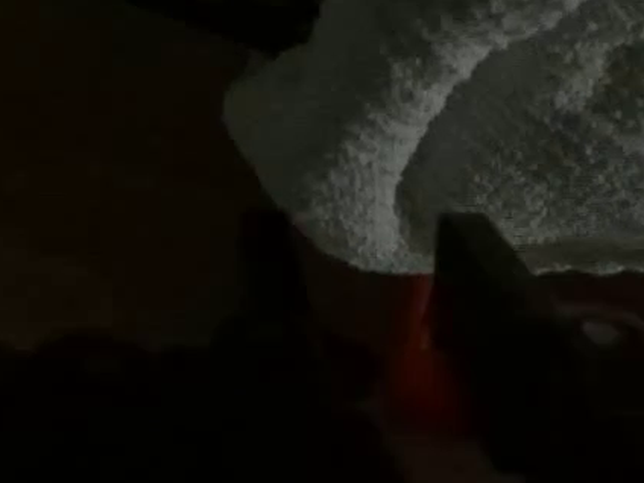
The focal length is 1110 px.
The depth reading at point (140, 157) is 46.3 cm.
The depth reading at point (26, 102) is 45.4 cm.
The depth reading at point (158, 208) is 47.9 cm.
